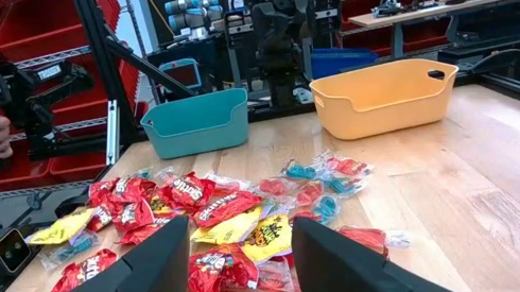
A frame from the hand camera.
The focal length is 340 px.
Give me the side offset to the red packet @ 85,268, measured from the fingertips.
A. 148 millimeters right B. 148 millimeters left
B.

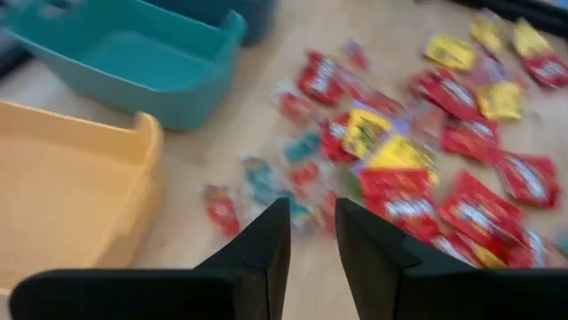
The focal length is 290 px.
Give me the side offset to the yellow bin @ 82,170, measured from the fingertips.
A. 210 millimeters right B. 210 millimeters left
B.

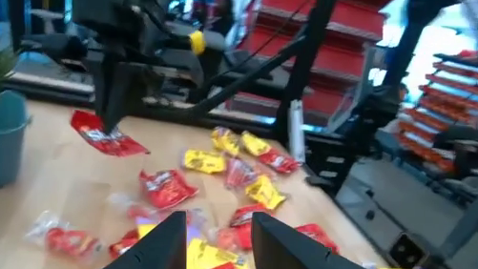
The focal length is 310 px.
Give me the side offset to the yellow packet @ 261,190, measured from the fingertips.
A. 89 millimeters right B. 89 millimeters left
A.

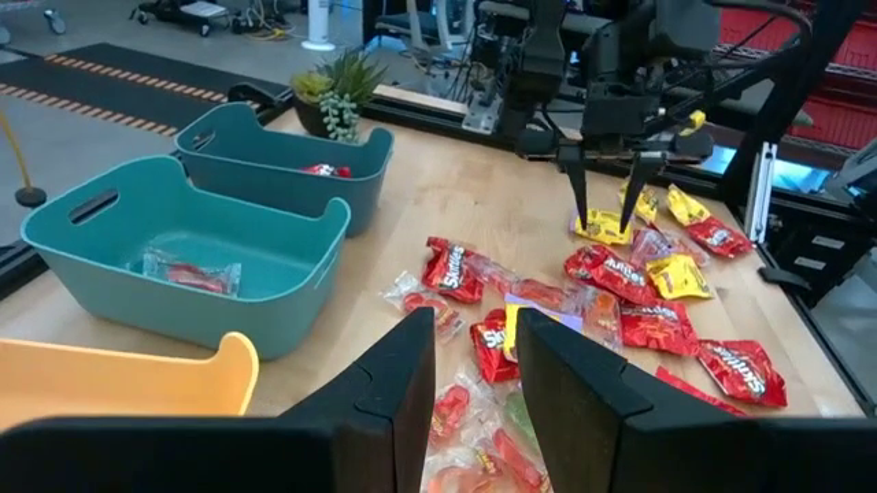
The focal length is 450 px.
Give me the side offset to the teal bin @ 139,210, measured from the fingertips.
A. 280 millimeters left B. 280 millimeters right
A.

